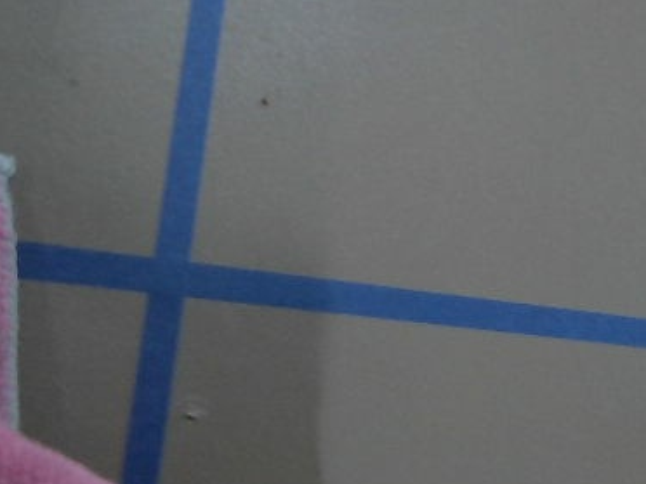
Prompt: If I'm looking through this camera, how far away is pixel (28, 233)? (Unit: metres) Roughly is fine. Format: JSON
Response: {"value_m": 0.22}

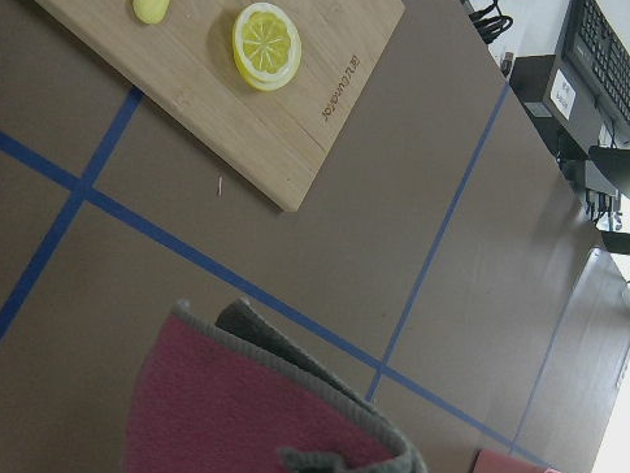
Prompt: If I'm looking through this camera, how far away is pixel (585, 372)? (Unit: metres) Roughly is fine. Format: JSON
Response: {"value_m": 1.10}

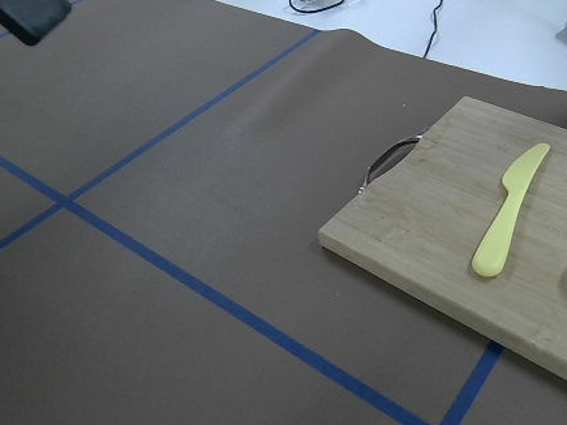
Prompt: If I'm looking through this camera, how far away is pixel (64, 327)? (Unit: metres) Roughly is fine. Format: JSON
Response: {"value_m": 0.47}

